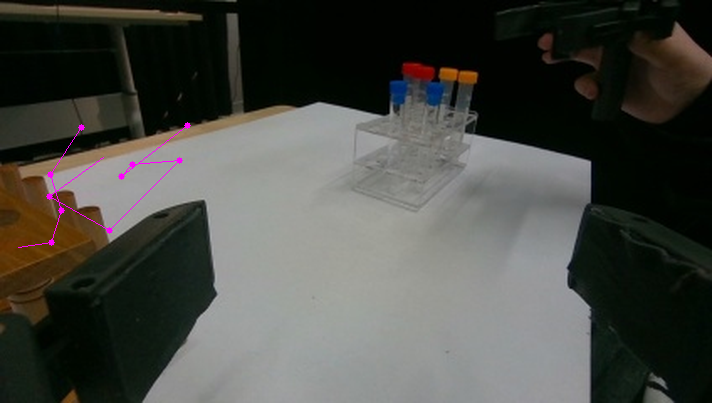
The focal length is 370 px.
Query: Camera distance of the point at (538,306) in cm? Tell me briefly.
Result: Around 25.2 cm.
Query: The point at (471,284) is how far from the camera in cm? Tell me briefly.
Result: Roughly 26.9 cm from the viewpoint.
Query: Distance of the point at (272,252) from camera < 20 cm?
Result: no
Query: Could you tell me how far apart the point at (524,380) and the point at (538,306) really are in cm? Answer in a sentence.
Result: My estimate is 6.8 cm.
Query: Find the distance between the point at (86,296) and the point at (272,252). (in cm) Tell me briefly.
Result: Estimated: 23.7 cm.
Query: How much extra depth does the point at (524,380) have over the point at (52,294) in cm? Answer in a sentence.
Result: That's about 14.6 cm.
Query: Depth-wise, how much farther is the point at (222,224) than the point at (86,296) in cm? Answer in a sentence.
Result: The point at (222,224) sits 26.5 cm further back.
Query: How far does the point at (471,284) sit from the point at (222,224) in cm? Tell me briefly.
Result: Around 21.1 cm.
